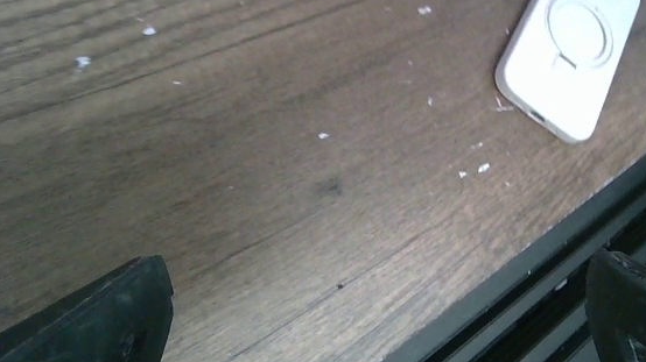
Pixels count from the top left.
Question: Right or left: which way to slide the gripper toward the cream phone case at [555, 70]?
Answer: Right

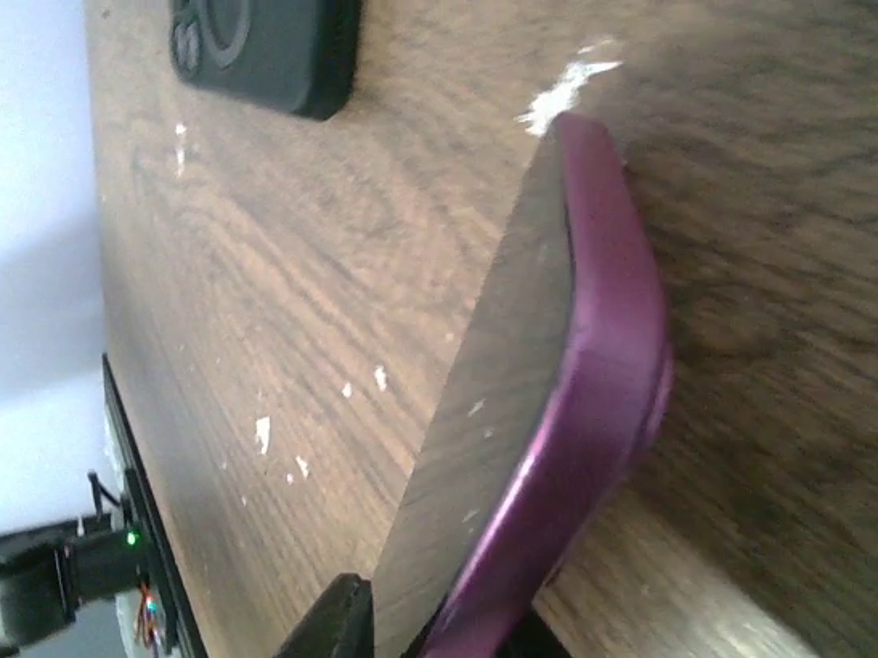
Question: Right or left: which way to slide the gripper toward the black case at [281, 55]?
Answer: Left

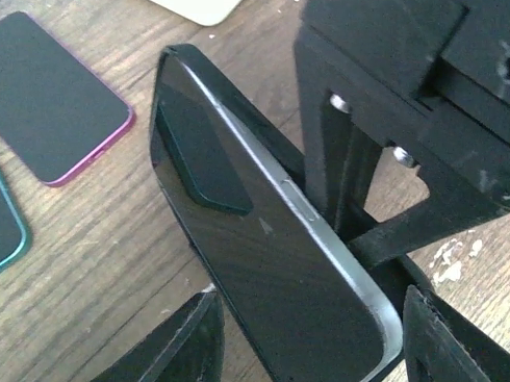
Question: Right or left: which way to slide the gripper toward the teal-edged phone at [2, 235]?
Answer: Left

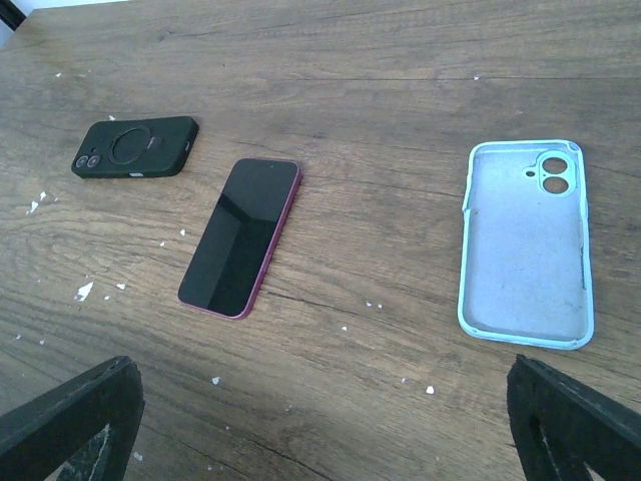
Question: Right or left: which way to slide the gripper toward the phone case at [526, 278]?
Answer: Right

